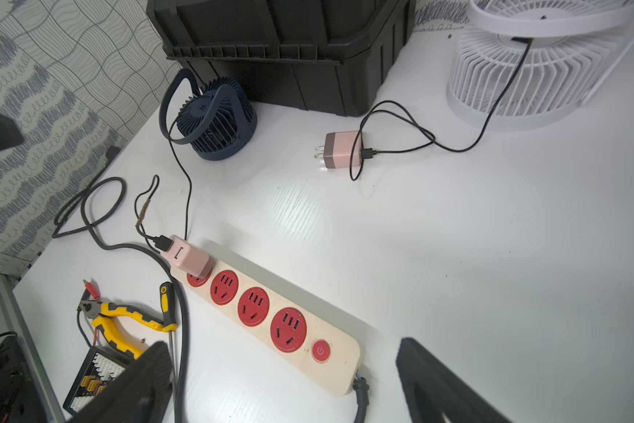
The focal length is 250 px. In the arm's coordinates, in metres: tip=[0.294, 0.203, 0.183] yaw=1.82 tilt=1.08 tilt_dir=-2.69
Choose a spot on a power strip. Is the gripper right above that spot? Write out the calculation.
Power strip: at (325, 353)
Going straight down, the gripper lands at: (341, 372)
Error right in the image ≈ -0.012 m
Error up in the image ≈ 0.013 m
Image right, in the arm's axes = (cos(yaw), sin(yaw)) = (cos(1.82), sin(1.82)) = (-0.247, 0.969)
Image up, in the arm's axes = (-sin(yaw), cos(yaw)) = (-0.969, -0.247)
Move = error right · image right + error up · image up = -0.012 · (-0.247, 0.969) + 0.013 · (-0.969, -0.247) = (-0.010, -0.015) m
Goal = tip + move = (0.294, 0.203) + (-0.010, -0.015) = (0.284, 0.188) m
Length of the move = √((-0.010)² + (-0.015)²) = 0.018 m
Lined up (within 0.02 m)? 0.018 < 0.02, so yes
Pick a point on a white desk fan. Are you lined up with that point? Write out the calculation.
White desk fan: at (568, 69)
Going straight down, the gripper lands at: (341, 372)
Error right in the image ≈ 0.241 m
Error up in the image ≈ 0.220 m
Image right, in the arm's axes = (cos(yaw), sin(yaw)) = (cos(1.82), sin(1.82)) = (-0.247, 0.969)
Image up, in the arm's axes = (-sin(yaw), cos(yaw)) = (-0.969, -0.247)
Move = error right · image right + error up · image up = 0.241 · (-0.247, 0.969) + 0.220 · (-0.969, -0.247) = (-0.273, 0.179) m
Goal = tip + move = (0.294, 0.203) + (-0.273, 0.179) = (0.021, 0.382) m
Length of the move = √((-0.273)² + 0.179²) = 0.326 m
Lined up (within 0.02 m)? 0.326 ≥ 0.02, so no
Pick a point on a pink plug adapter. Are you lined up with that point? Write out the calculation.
Pink plug adapter: at (184, 256)
Going straight down, the gripper lands at: (341, 372)
Error right in the image ≈ -0.148 m
Error up in the image ≈ 0.100 m
Image right, in the arm's axes = (cos(yaw), sin(yaw)) = (cos(1.82), sin(1.82)) = (-0.247, 0.969)
Image up, in the arm's axes = (-sin(yaw), cos(yaw)) = (-0.969, -0.247)
Move = error right · image right + error up · image up = -0.148 · (-0.247, 0.969) + 0.100 · (-0.969, -0.247) = (-0.060, -0.168) m
Goal = tip + move = (0.294, 0.203) + (-0.060, -0.168) = (0.234, 0.035) m
Length of the move = √((-0.060)² + (-0.168)²) = 0.178 m
Lined up (within 0.02 m)? 0.178 ≥ 0.02, so no
